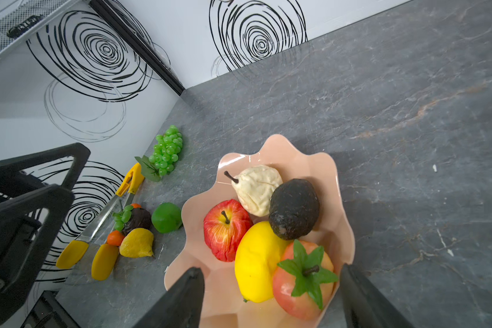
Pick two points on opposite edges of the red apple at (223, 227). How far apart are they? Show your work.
Actual size ≈ 5.5 cm
Opposite edges: (204, 217), (242, 237)
Size in the image = √((242 - 204)² + (237 - 217)²) = 43 px
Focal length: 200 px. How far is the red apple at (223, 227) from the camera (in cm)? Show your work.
Depth = focal length · actual size / size in the image = 200 · 5.5 / 43 = 25.6 cm
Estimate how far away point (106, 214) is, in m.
0.545
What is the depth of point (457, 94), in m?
0.267
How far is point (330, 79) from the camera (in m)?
0.409
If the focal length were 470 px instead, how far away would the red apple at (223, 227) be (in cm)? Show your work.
Depth = focal length · actual size / size in the image = 470 · 5.5 / 43 = 60.1 cm
